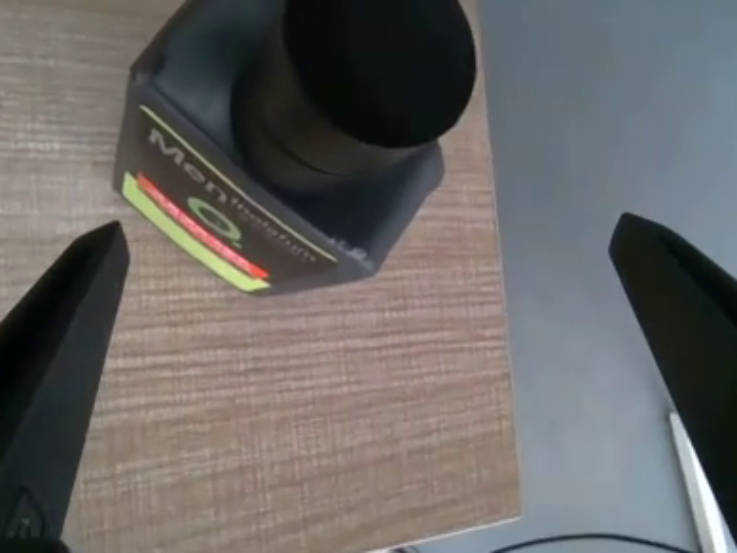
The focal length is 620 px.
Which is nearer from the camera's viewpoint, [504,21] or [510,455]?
[510,455]

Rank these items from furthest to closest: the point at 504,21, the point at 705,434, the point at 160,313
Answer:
the point at 504,21
the point at 160,313
the point at 705,434

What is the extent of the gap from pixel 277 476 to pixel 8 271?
0.113m

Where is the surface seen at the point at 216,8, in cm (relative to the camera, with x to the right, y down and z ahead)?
(-3.0, -5.2, 11.8)

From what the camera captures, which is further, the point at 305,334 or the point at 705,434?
the point at 305,334

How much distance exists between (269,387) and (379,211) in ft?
0.376

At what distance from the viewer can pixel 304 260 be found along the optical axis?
5.61 inches

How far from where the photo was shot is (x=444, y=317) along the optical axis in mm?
252

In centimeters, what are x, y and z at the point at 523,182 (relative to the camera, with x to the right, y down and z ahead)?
(30.2, -18.5, 124.7)

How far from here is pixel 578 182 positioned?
1314 mm

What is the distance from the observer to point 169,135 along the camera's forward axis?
125 millimetres

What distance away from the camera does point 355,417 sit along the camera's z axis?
23.2 cm

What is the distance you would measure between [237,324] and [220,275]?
0.020 m

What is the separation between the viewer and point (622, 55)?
1.382m

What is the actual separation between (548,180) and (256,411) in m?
1.158

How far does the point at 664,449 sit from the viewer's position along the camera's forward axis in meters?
1.402

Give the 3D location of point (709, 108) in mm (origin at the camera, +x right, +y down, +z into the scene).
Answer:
(789, -391, 1498)

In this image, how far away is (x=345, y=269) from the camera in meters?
0.135

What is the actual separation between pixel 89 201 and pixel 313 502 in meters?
0.131

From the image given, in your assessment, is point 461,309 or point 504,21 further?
point 504,21

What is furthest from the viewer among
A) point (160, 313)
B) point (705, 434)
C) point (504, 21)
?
point (504, 21)

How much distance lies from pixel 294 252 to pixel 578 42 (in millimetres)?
1360

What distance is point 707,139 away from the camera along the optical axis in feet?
4.896
